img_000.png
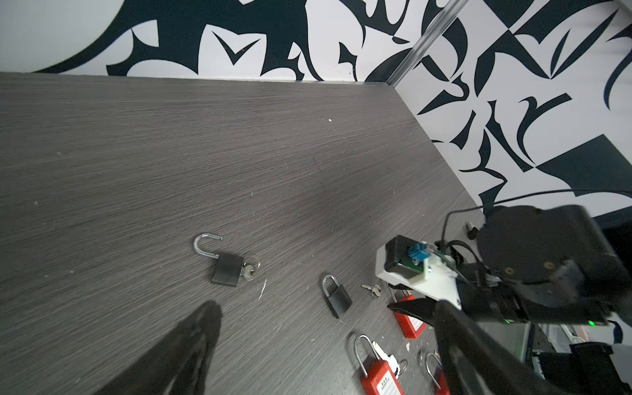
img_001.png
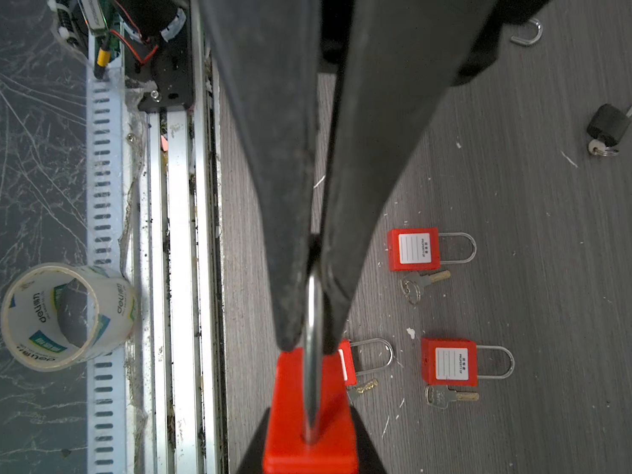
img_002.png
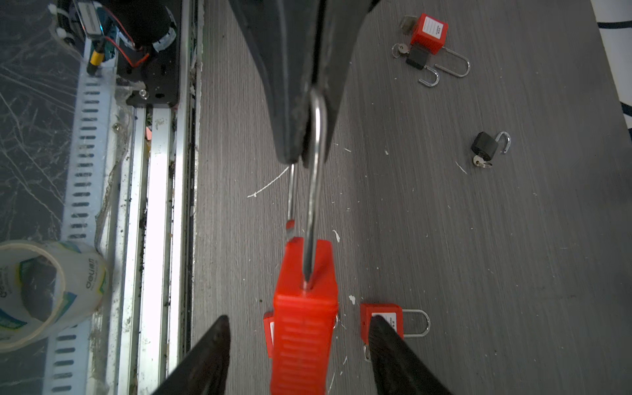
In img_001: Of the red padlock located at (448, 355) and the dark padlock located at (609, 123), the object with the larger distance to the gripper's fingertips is the dark padlock.
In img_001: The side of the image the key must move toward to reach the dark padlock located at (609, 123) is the right.
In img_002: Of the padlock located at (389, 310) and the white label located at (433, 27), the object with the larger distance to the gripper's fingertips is the white label.
